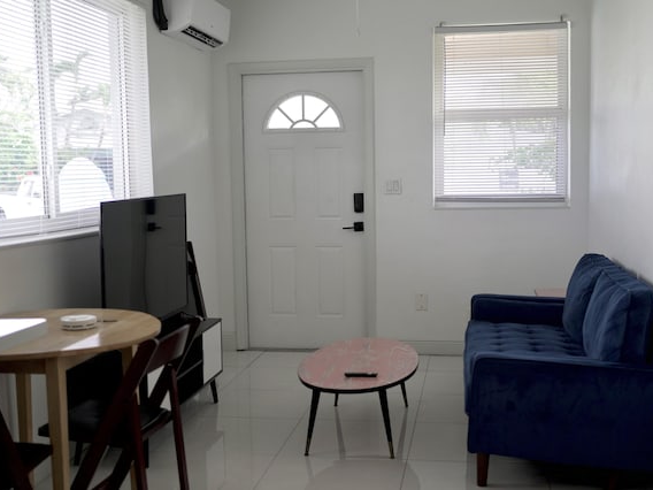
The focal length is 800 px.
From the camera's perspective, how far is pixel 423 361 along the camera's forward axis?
5.53m

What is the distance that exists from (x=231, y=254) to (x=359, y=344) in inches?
71.4

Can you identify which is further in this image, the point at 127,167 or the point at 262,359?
the point at 262,359

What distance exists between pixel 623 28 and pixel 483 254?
1.91 m

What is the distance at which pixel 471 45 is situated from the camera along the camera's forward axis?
550cm

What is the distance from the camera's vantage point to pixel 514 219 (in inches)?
217

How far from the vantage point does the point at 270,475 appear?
11.8 ft

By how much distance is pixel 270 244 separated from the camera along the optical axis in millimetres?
5922

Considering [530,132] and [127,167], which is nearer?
[127,167]

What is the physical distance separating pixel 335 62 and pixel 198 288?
1.90m

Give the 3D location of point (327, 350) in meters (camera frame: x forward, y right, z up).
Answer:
(4.29, 0.00, -0.56)

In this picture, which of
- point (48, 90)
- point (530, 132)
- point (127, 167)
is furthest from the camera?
point (530, 132)

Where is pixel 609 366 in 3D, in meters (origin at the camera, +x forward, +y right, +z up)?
(3.19, 1.13, -0.48)

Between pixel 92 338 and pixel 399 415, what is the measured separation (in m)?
2.07

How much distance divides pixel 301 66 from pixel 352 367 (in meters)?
2.59

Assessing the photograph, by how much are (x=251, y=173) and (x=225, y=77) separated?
0.71 meters

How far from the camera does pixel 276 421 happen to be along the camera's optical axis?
434 cm

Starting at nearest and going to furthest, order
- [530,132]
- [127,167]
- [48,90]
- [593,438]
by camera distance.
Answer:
[593,438], [48,90], [127,167], [530,132]

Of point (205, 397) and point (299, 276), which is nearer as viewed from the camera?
point (205, 397)

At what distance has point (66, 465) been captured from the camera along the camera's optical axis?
8.69 feet

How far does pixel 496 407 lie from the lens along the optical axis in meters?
3.31

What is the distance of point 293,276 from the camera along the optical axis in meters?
5.92

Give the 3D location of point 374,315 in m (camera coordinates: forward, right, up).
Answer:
(5.77, 0.34, -0.51)
